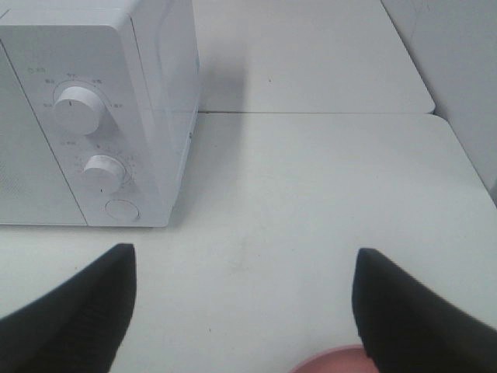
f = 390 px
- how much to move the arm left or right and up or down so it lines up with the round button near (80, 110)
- Left 13 centimetres, up 1 centimetre.
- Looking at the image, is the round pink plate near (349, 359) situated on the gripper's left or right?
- Right.
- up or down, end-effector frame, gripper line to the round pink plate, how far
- Down 20 centimetres.
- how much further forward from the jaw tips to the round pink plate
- 16 centimetres.
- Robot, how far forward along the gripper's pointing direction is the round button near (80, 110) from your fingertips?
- 21 centimetres.
